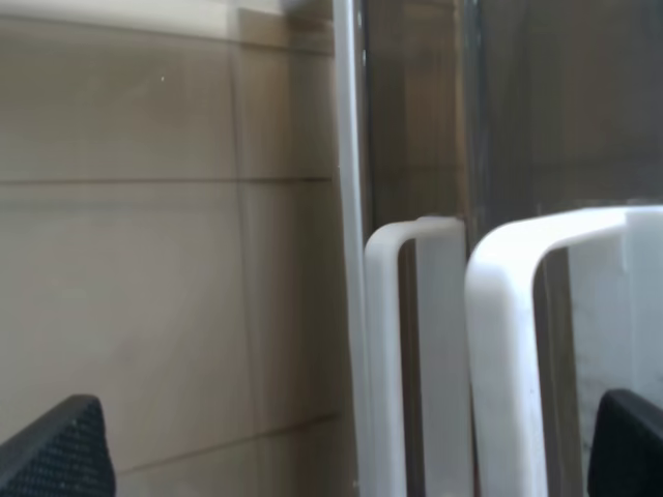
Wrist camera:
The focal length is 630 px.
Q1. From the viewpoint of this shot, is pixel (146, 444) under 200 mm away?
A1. no

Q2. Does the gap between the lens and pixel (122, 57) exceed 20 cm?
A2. yes

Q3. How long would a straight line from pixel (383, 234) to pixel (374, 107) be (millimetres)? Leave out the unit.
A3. 65

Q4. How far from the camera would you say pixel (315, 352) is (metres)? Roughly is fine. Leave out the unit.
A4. 0.35

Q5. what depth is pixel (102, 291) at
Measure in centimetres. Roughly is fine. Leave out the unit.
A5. 28

